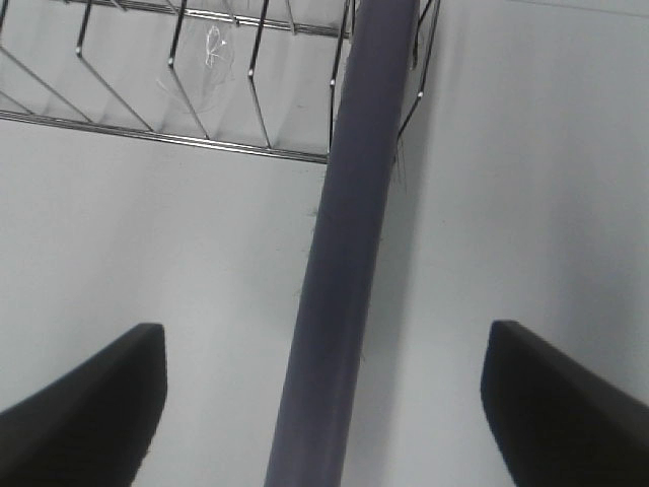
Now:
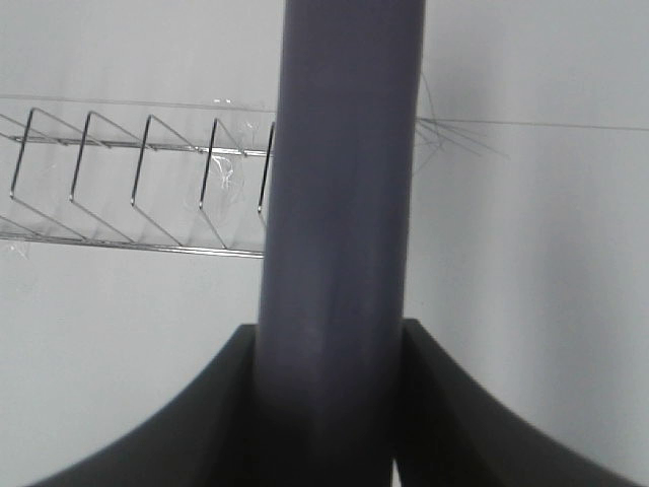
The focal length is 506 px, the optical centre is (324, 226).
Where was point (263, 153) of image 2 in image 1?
[257, 21]
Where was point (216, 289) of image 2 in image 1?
[193, 188]
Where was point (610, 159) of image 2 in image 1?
out of view
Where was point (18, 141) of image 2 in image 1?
out of view
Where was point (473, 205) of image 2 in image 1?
[516, 108]
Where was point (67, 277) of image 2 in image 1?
[10, 159]
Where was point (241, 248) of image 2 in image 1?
[227, 139]
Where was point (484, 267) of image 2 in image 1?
[521, 185]
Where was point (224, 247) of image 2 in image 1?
[206, 136]
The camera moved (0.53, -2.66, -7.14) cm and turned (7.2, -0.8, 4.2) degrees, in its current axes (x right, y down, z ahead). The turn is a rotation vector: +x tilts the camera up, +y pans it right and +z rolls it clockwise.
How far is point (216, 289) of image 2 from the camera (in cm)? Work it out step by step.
Same point in image 1: (193, 188)
Lens distortion: small
Without the rotation = (193, 188) rotated by (-7.2, 0.8, -4.2) degrees = (200, 261)
Shift in y = 261 − 289 = -28 px
Pixels from centre = 261 − 226 = 35 px
Depth = (focal length × move down − pixels from centre × move ahead) ÷ shift = (506 × (-2.66) − 35 × (-7.14)) ÷ (-28) = (-1345.96 − (-249.9)) ÷ (-28) = -1096.06 ÷ (-28) = 39.1 cm
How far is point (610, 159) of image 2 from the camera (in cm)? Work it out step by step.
Same point in image 1: out of view, so can't triangulate
Depth by eye ≈ 41.5 cm
